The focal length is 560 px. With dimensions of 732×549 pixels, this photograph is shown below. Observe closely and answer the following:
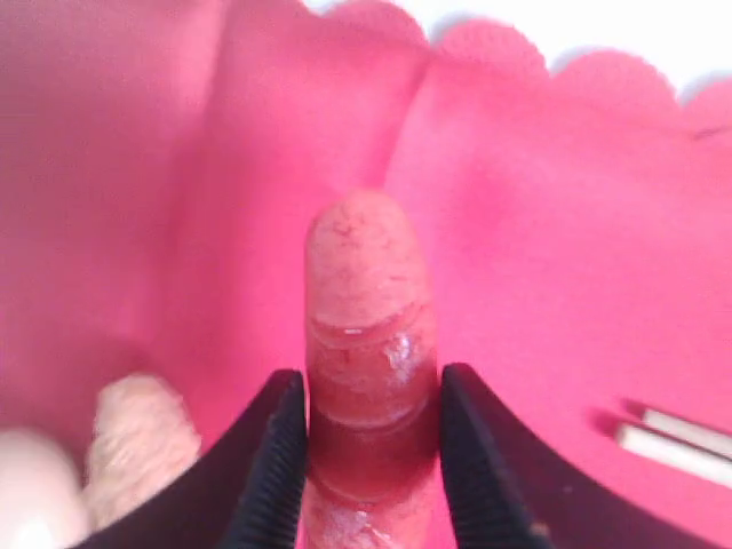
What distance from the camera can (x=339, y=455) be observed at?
8.3 cm

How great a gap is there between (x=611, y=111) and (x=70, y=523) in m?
0.20

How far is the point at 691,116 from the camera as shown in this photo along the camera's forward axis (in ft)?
0.49

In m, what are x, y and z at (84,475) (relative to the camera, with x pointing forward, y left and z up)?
(0.189, 0.093, -0.074)

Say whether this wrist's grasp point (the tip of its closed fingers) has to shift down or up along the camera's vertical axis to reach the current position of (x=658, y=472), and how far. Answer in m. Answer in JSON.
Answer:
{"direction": "down", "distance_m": 0.029}

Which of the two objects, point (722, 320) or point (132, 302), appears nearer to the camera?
point (722, 320)

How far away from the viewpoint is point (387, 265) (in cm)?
10.5

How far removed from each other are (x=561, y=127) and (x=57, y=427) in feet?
0.63

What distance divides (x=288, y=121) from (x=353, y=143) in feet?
0.07

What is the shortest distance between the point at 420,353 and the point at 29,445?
144 mm

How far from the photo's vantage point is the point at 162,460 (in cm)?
17.0

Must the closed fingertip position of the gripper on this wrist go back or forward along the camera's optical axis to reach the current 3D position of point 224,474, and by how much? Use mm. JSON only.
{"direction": "back", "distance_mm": 46}

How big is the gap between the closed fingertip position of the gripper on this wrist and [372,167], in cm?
7.2

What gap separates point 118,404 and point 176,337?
1.02 inches

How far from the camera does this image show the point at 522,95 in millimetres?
154

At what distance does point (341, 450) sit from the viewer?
84mm

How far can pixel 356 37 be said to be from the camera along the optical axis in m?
0.16

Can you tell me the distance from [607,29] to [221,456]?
0.14m

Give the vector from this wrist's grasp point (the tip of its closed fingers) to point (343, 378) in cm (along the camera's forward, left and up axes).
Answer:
(-1.8, 0.5, 1.1)

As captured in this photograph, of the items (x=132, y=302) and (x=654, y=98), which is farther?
(x=132, y=302)

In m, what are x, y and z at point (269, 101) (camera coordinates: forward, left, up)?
(0.165, 0.028, 0.044)

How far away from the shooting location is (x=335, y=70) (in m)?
0.16

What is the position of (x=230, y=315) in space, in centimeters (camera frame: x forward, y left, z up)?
(18.0, 4.2, -2.0)

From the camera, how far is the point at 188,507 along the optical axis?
0.07 metres
